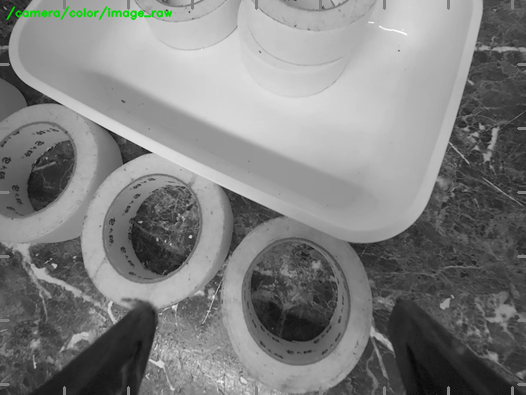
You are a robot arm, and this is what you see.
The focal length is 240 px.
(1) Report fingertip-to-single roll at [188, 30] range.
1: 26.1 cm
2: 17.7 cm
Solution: 1: 26.1 cm
